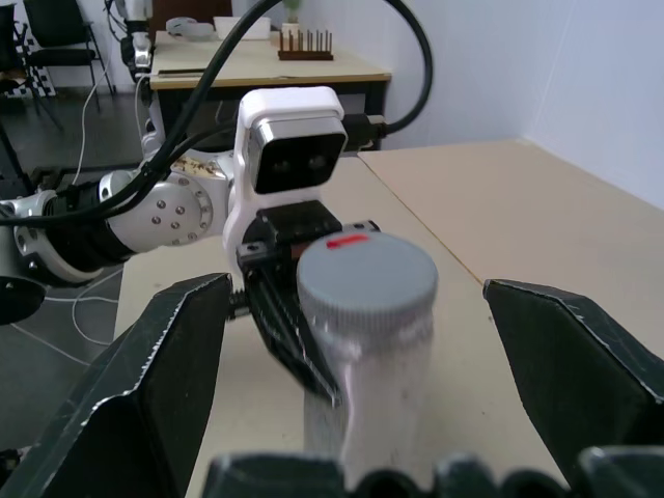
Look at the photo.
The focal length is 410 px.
Input: I'm trying to figure out if the spot at pixel <366, 324> or the spot at pixel <535, 385> is closer to the camera. Which?
(a) the spot at pixel <535, 385> (b) the spot at pixel <366, 324>
Output: a
Input: Between the spot at pixel <173, 381> and the spot at pixel <492, 265>, which is further from where the shot was taken?
(a) the spot at pixel <173, 381> (b) the spot at pixel <492, 265>
Output: b
Input: Is the distance from the camera to the spot at pixel <194, 425> smaller than the distance from the camera to the spot at pixel <326, 260>?
(a) No (b) Yes
Output: b
Input: I'd like to know the distance between the spot at pixel <366, 324> and the spot at pixel <173, 381>.
(a) 6.2 centimeters (b) 3.3 centimeters
Output: a
Input: For this image, determine the depth of the spot at pixel <188, 320>.
(a) 7.3 centimeters (b) 3.8 centimeters (c) 14.0 centimeters
Output: a
